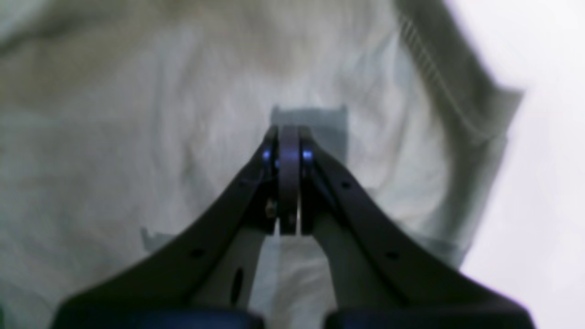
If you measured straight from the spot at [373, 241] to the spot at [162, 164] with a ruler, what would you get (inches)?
4.9 inches.

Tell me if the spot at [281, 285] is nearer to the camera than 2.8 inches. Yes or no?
No.

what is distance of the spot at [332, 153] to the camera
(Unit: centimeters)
14.2 centimeters.

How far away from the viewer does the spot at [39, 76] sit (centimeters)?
12.8 centimeters.

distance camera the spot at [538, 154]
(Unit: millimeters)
144 millimeters.

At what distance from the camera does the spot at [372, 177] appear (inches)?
5.8 inches.

